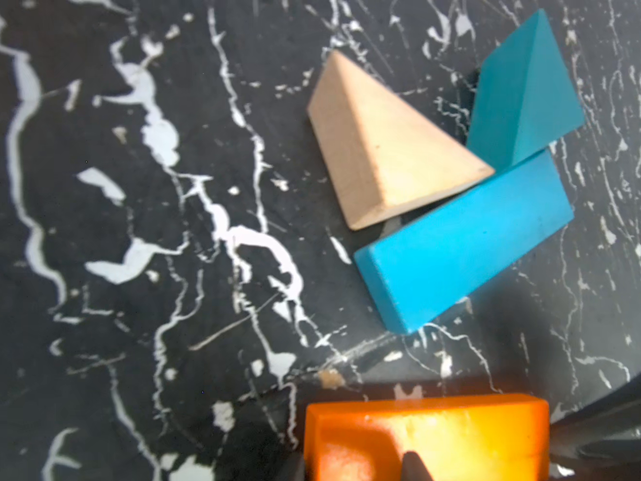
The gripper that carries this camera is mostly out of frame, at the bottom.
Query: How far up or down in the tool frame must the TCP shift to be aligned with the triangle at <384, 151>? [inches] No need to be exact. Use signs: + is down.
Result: -3
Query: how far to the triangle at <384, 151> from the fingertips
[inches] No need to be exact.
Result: 3
